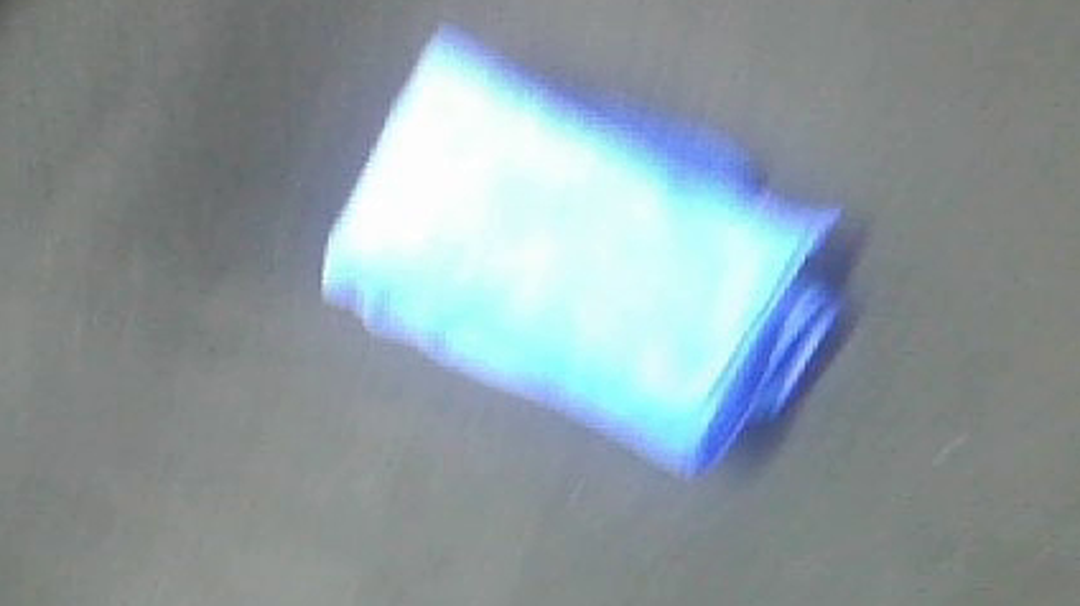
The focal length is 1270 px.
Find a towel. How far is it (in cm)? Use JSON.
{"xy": [574, 311], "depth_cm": 48.3}
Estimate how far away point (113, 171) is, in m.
0.62
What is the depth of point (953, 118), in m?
0.51
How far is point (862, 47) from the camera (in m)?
0.53
